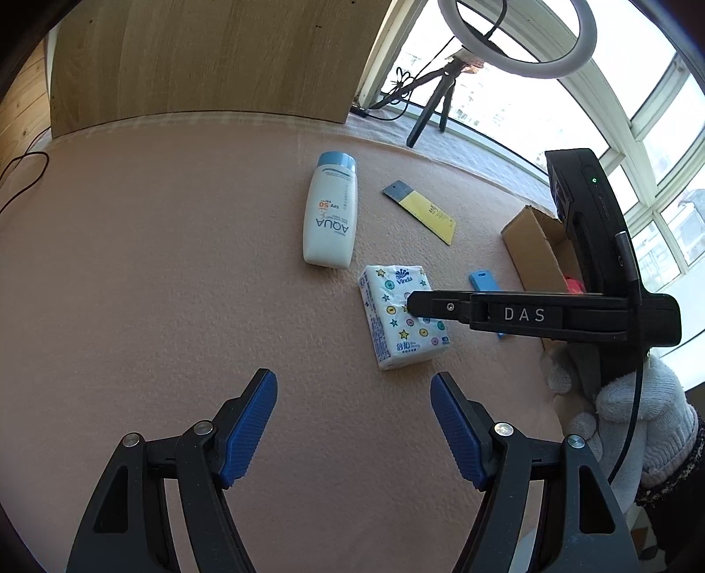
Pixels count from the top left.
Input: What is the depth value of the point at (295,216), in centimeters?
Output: Roughly 23.3 centimeters.
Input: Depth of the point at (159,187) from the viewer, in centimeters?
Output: It's 19.8 centimeters away.
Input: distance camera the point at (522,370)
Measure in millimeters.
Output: 240 millimeters.
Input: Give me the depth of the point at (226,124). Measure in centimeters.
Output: Around 27.6 centimeters.
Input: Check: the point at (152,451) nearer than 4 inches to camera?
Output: Yep.
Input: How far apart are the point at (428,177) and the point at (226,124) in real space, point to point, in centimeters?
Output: ~29.1 centimeters
